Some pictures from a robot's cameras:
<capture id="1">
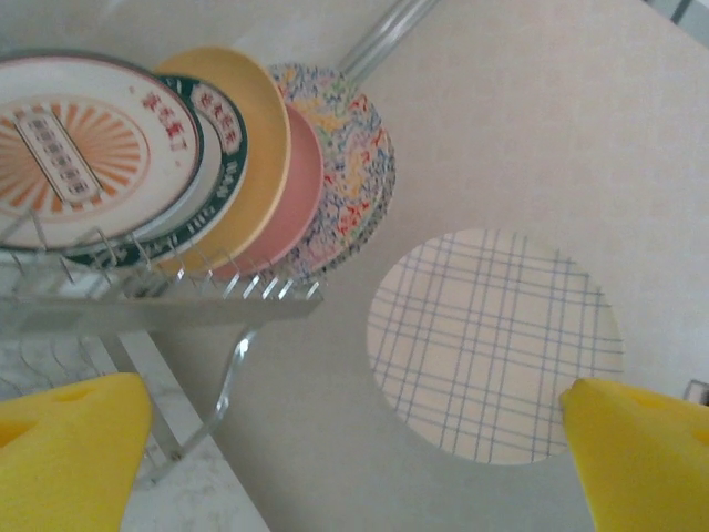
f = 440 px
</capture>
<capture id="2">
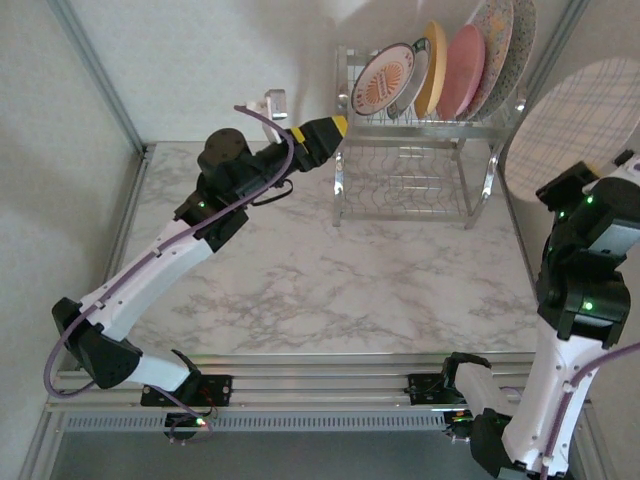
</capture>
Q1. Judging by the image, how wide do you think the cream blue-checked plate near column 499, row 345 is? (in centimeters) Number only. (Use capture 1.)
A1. 21.1

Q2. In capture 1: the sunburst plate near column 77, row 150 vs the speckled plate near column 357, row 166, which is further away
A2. speckled plate

